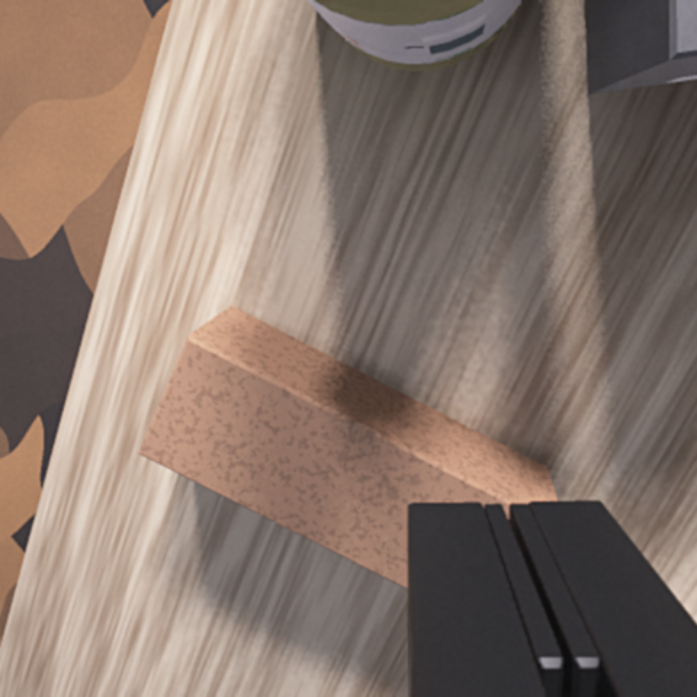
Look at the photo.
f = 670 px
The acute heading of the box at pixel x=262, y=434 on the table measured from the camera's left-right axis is 26°.
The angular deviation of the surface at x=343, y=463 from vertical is 90°.
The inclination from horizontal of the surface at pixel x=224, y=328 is 90°.
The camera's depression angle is 72°.
